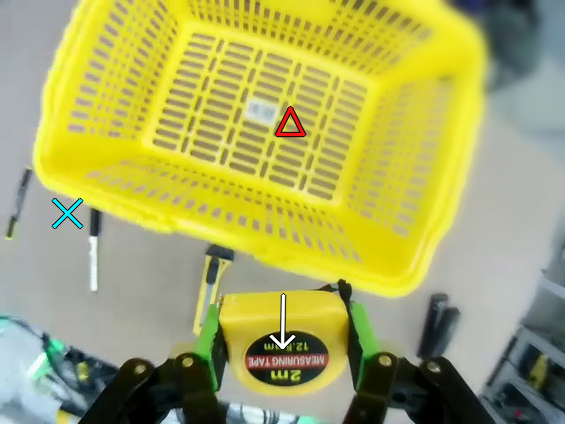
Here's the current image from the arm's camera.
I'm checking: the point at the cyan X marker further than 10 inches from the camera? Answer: Yes
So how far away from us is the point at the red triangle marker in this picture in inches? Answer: Roughly 15.6 inches.
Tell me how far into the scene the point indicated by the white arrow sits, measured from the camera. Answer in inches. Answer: Close to 5.0 inches.
